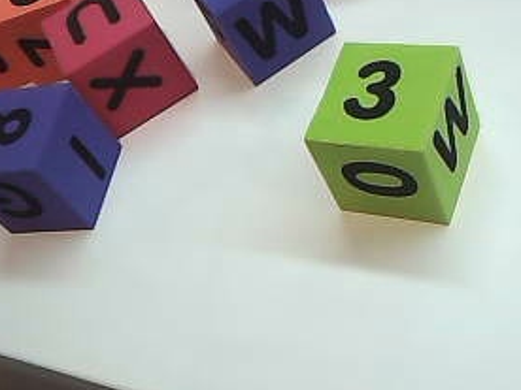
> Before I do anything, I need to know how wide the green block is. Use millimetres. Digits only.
69
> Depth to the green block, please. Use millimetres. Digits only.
315
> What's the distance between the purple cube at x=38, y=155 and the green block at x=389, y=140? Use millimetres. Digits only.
160
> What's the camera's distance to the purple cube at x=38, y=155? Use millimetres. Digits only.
378
